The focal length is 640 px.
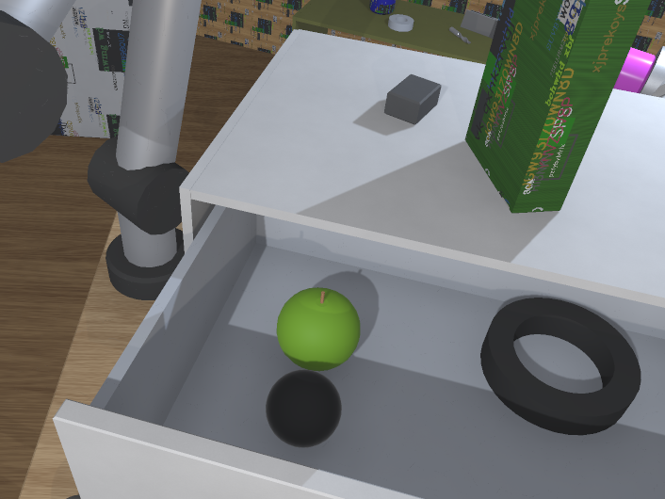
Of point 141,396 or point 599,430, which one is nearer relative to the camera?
point 141,396

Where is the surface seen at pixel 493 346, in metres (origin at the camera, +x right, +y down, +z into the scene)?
(0.122, 0.074, 0.487)

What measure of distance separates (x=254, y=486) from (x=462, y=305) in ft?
0.989

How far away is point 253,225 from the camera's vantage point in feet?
1.836

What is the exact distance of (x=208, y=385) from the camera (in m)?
0.463

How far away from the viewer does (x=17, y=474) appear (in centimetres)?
151.0

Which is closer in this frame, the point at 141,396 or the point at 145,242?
the point at 141,396

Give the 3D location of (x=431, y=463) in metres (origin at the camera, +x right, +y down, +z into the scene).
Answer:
(0.068, 0.146, 0.434)

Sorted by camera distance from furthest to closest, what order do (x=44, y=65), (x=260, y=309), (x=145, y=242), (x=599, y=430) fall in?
(x=145, y=242) → (x=260, y=309) → (x=599, y=430) → (x=44, y=65)

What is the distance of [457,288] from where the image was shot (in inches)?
22.11

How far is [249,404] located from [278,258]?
0.156m

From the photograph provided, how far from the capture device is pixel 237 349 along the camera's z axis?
0.490 m

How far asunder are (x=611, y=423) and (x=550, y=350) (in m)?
0.075

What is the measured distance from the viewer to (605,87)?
1.250 ft

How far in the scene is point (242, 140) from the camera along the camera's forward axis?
0.473 m

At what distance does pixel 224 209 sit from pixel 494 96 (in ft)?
0.681

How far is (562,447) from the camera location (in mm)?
454
